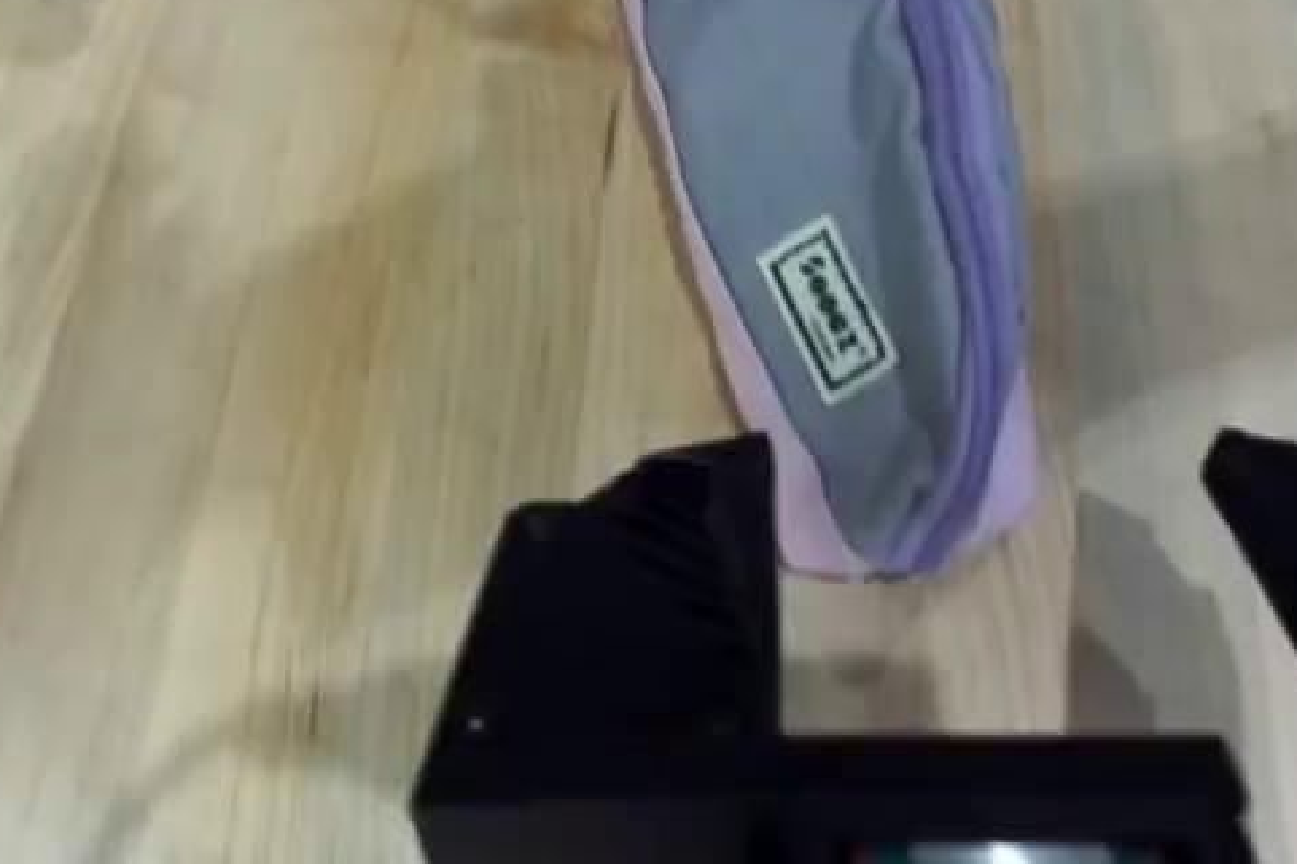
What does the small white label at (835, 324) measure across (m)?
0.019 metres.
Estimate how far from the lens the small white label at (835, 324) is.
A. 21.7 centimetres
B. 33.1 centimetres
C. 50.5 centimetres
A.
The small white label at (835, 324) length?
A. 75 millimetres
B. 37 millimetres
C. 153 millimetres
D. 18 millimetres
B.
